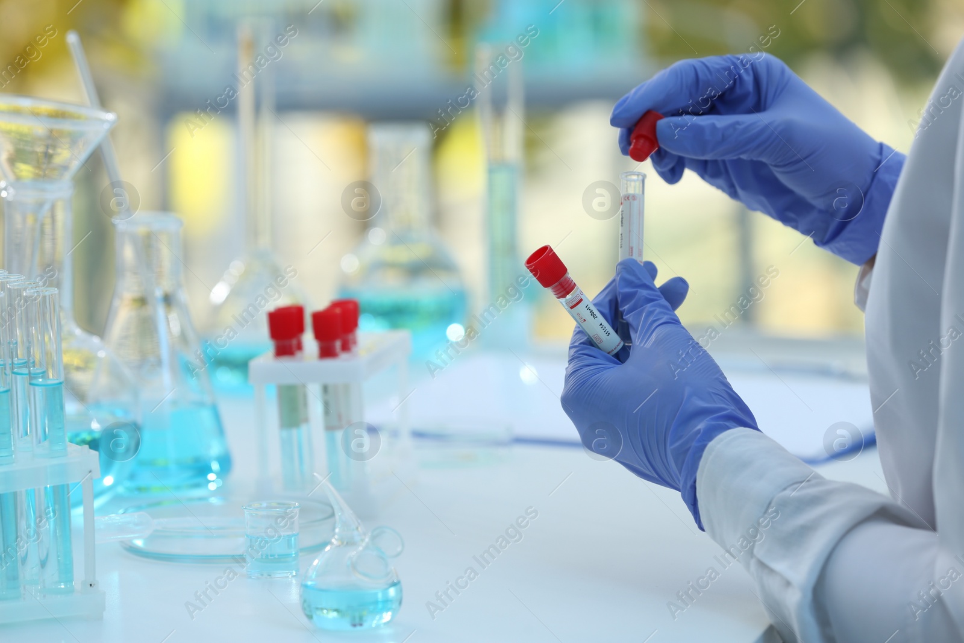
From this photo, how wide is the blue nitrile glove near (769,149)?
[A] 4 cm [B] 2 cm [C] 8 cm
[C] 8 cm
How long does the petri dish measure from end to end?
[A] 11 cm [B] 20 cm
[A] 11 cm
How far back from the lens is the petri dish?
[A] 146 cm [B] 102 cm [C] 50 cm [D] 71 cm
[D] 71 cm
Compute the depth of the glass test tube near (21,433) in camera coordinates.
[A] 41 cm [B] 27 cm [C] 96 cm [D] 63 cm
[D] 63 cm
